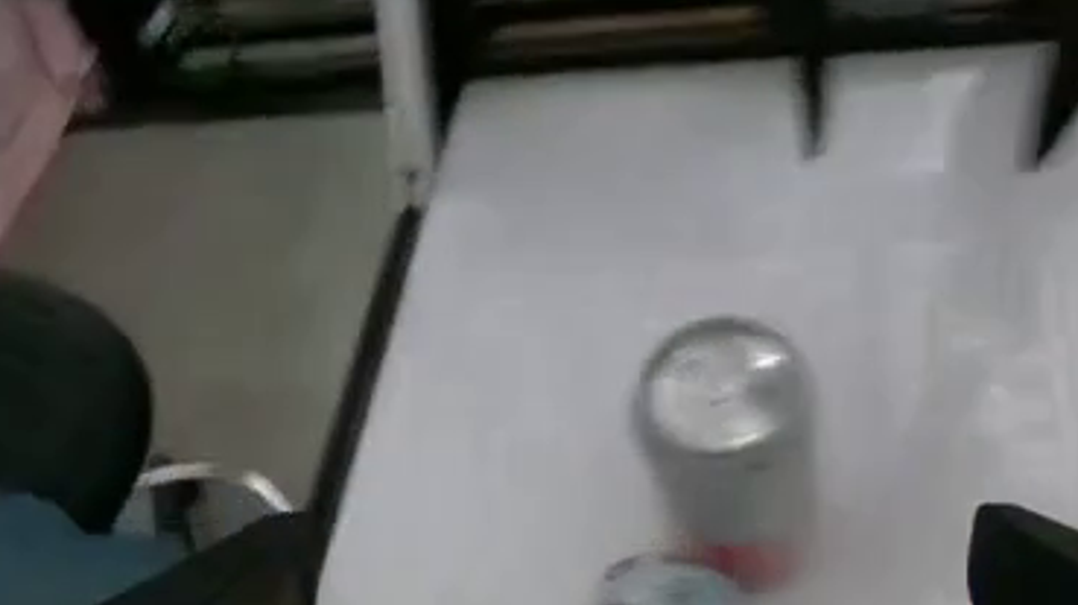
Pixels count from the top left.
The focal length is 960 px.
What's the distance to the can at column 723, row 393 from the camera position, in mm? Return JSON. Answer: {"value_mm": 328}
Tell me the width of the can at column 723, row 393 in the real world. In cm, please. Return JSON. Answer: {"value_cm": 5.7}
